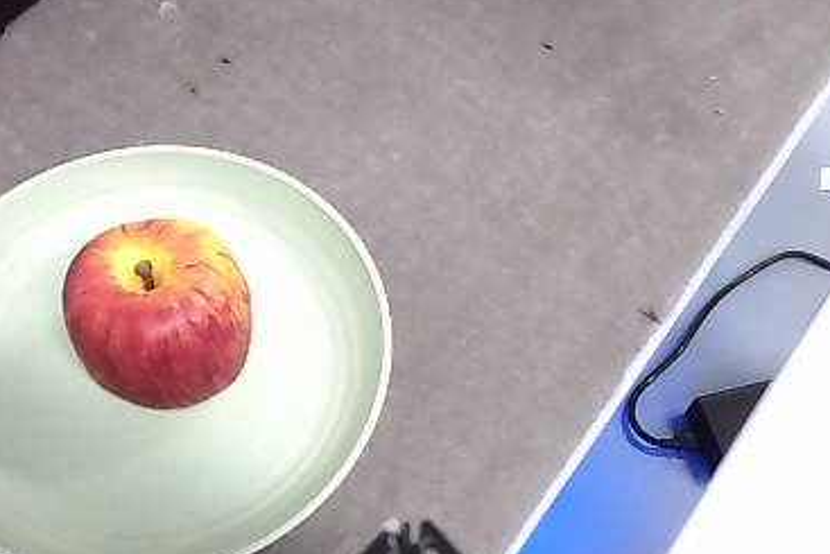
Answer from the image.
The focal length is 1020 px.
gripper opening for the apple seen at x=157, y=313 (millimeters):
73
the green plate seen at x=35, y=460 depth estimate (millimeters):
426
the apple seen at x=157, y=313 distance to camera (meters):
0.39
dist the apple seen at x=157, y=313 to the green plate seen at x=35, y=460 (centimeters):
9
